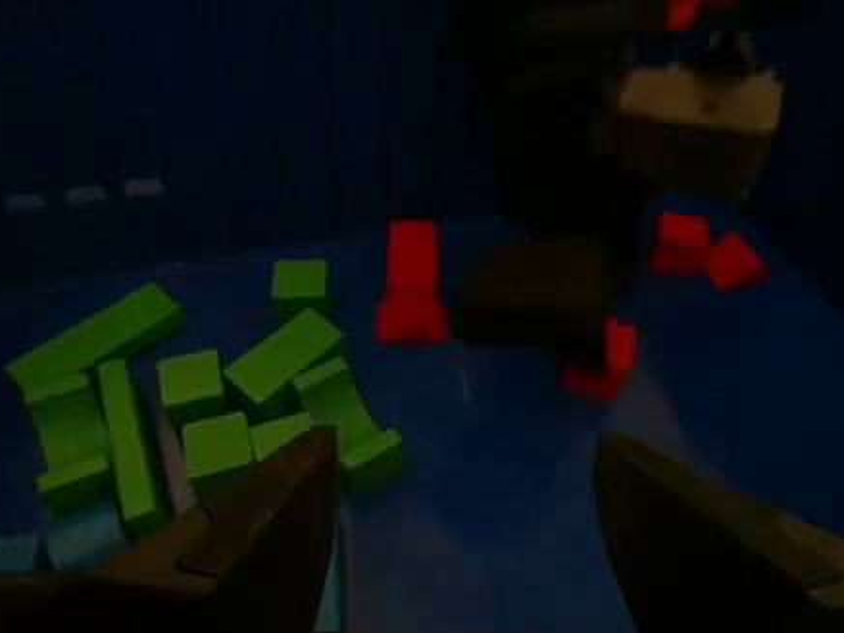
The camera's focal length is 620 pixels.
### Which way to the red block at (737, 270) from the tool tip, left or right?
right

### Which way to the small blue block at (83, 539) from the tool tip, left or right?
left

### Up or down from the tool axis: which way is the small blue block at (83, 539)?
down

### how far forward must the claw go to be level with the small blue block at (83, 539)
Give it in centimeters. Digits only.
12.2

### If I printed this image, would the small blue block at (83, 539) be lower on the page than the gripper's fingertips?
yes

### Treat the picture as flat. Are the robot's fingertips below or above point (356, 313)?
below

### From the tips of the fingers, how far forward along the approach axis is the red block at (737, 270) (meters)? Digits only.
0.298

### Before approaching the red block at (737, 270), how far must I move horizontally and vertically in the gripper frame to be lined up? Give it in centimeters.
21.0 to the right, then 3.9 down

